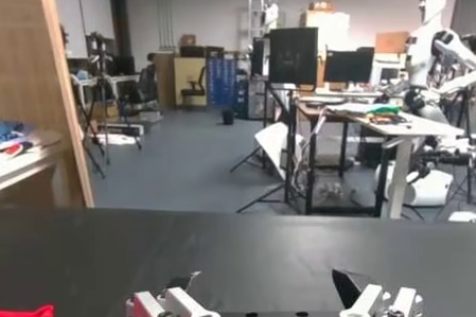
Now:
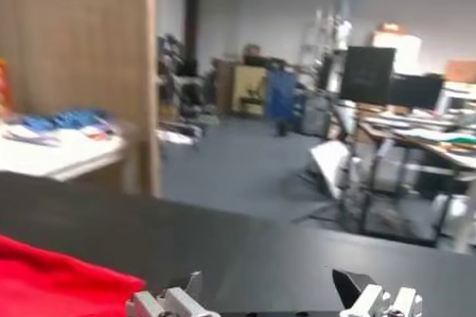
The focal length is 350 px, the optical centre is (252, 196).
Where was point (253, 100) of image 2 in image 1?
[196, 91]
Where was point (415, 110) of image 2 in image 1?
[350, 85]
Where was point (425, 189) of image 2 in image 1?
[368, 158]
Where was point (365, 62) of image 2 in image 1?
[289, 43]
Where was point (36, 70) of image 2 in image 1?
out of view
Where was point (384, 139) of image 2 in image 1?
[318, 116]
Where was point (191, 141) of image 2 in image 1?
[134, 141]
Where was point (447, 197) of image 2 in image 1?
[384, 164]
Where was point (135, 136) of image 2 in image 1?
[57, 145]
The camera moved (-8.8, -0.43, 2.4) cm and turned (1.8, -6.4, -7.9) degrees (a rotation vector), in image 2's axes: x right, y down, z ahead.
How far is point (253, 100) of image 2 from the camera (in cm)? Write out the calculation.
In image 1: (196, 91)
Lens distortion: small
Corrected for the turn = (196, 91) rotated by (-1.8, 6.4, 7.9) degrees = (250, 100)
Disparity in x = 250 - 253 = -3 px, too small to triangulate
Estimated depth ≈ 727.0 cm
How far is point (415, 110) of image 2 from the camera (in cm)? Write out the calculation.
In image 1: (350, 85)
Lens distortion: small
Corrected for the turn = (350, 85) rotated by (-1.8, 6.4, 7.9) degrees = (407, 110)
Disparity in x = 407 - 415 = -8 px, too small to triangulate
Estimated depth ≈ 360.8 cm
